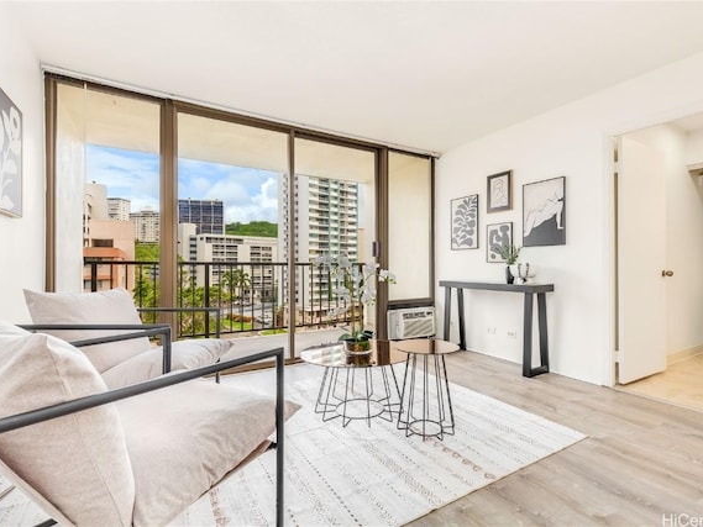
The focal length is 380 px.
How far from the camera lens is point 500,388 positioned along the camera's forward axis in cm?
297

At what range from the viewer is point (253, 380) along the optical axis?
3244 millimetres

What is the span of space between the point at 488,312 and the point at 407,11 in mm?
3061

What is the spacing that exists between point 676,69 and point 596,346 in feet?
6.99

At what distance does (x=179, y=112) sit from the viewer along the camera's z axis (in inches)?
131

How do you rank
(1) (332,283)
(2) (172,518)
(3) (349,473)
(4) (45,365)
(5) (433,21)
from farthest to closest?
(1) (332,283), (5) (433,21), (3) (349,473), (2) (172,518), (4) (45,365)

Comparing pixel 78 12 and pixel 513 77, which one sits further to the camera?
pixel 513 77

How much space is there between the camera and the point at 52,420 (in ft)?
2.43

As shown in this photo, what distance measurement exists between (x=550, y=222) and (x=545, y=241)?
0.18 metres

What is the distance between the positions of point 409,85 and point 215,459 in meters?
2.85

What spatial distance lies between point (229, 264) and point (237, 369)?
4.21 ft

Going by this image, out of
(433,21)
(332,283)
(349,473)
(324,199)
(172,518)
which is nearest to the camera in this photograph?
(172,518)

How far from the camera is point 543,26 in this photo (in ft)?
7.11

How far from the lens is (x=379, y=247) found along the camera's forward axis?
441 cm

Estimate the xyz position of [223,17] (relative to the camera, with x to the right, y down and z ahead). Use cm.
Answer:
(-73, -140, 217)

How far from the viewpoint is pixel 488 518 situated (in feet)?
4.71

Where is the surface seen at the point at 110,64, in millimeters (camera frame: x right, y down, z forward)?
(-1690, -1401, 2731)

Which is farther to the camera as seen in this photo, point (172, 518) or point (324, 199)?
point (324, 199)

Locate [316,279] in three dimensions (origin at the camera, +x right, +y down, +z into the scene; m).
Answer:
(-0.48, 0.23, 5.36)

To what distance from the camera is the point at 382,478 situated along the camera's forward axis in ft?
5.66

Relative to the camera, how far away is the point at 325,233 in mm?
4660

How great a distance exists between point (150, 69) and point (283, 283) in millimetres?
2240

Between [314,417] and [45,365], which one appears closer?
[45,365]
